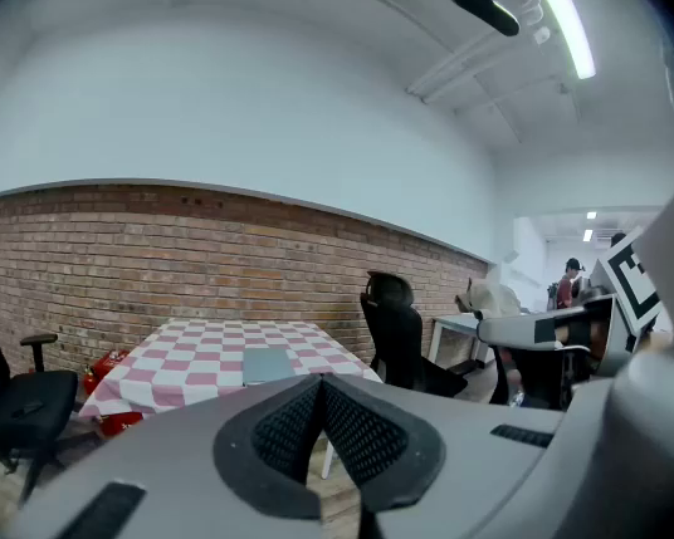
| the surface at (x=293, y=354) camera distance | 64 centimetres |
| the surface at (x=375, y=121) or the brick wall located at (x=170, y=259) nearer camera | The brick wall located at (x=170, y=259) |
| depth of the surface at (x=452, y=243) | 160 centimetres |
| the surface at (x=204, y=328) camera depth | 72 centimetres |
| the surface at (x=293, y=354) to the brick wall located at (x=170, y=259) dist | 79 centimetres |
